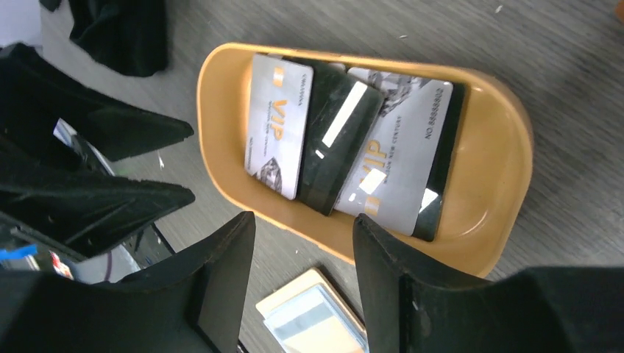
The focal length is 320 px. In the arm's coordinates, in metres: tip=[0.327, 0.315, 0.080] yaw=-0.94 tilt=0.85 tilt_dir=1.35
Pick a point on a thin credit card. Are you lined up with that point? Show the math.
Thin credit card: pixel (280, 77)
Going straight down, the gripper lands at: (354, 192)
Offset right in the image: about -0.048 m
Offset up in the image: about 0.066 m
Image right, in the arm's axes = (cos(yaw), sin(yaw)) = (cos(-0.94), sin(-0.94)) = (0.590, -0.808)
Image up, in the arm's axes = (-sin(yaw), cos(yaw)) = (0.808, 0.590)
Move = offset right * image right + offset up * image up = -0.048 * (0.590, -0.808) + 0.066 * (0.808, 0.590) = (0.025, 0.078) m
Goal = tip + move = (0.327, 0.315) + (0.025, 0.078) = (0.352, 0.393) m
Length of the move = sqrt(0.025^2 + 0.078^2) = 0.082 m
Lined up (within 0.02 m)? 0.082 >= 0.02, so no
